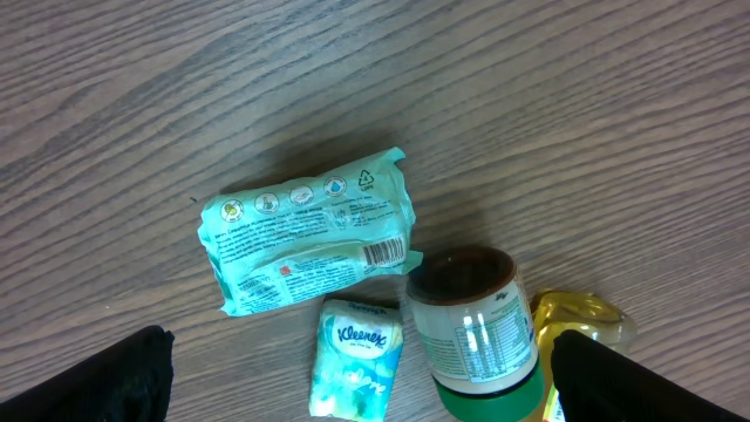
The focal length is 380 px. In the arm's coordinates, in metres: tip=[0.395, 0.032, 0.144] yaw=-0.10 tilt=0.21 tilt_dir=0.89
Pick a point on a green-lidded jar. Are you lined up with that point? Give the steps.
Green-lidded jar: pixel (466, 294)
Going straight down, the gripper lands at: (347, 214)
Offset right in the image ≈ 0.060 m
Offset up in the image ≈ -0.035 m
Image right, in the arm's axes = (cos(yaw), sin(yaw)) = (cos(-0.10), sin(-0.10)) = (0.995, -0.100)
Image up, in the arm's axes = (-sin(yaw), cos(yaw)) = (0.100, 0.995)
Move = offset right · image right + offset up · image up = 0.060 · (0.995, -0.100) + (-0.035) · (0.100, 0.995) = (0.056, -0.041) m
New position = tip + move = (0.395, 0.032) + (0.056, -0.041) = (0.451, -0.009) m
Length of the move = √(0.056² + (-0.041)²) = 0.069 m
Lined up (within 0.02 m)? 0.069 ≥ 0.02, so no
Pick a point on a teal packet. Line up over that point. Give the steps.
Teal packet: pixel (306, 235)
Going straight down, the gripper lands at: (347, 214)
Offset right in the image ≈ -0.023 m
Offset up in the image ≈ -0.011 m
Image right, in the arm's axes = (cos(yaw), sin(yaw)) = (cos(-0.10), sin(-0.10)) = (0.995, -0.100)
Image up, in the arm's axes = (-sin(yaw), cos(yaw)) = (0.100, 0.995)
Move = offset right · image right + offset up · image up = -0.023 · (0.995, -0.100) + (-0.011) · (0.100, 0.995) = (-0.024, -0.009) m
New position = tip + move = (0.395, 0.032) + (-0.024, -0.009) = (0.371, 0.023) m
Length of the move = √((-0.024)² + (-0.009)²) = 0.026 m
Lined up before the move (within 0.02 m)? 0.026 ≥ 0.02, so no
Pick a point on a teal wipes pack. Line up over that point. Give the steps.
Teal wipes pack: pixel (360, 338)
Going straight down, the gripper lands at: (347, 214)
Offset right in the image ≈ 0.007 m
Offset up in the image ≈ -0.077 m
Image right, in the arm's axes = (cos(yaw), sin(yaw)) = (cos(-0.10), sin(-0.10)) = (0.995, -0.100)
Image up, in the arm's axes = (-sin(yaw), cos(yaw)) = (0.100, 0.995)
Move = offset right · image right + offset up · image up = 0.007 · (0.995, -0.100) + (-0.077) · (0.100, 0.995) = (-0.001, -0.077) m
New position = tip + move = (0.395, 0.032) + (-0.001, -0.077) = (0.394, -0.045) m
Length of the move = √((-0.001)² + (-0.077)²) = 0.077 m
Lined up before the move (within 0.02 m)? 0.077 ≥ 0.02, so no
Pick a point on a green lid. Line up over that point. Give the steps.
Green lid: pixel (524, 403)
Going straight down, the gripper lands at: (347, 214)
Offset right in the image ≈ 0.095 m
Offset up in the image ≈ -0.100 m
Image right, in the arm's axes = (cos(yaw), sin(yaw)) = (cos(-0.10), sin(-0.10)) = (0.995, -0.100)
Image up, in the arm's axes = (-sin(yaw), cos(yaw)) = (0.100, 0.995)
Move = offset right · image right + offset up · image up = 0.095 · (0.995, -0.100) + (-0.100) · (0.100, 0.995) = (0.085, -0.109) m
New position = tip + move = (0.395, 0.032) + (0.085, -0.109) = (0.480, -0.077) m
Length of the move = √(0.085² + (-0.109)²) = 0.138 m
Lined up before the move (within 0.02 m)? 0.138 ≥ 0.02, so no
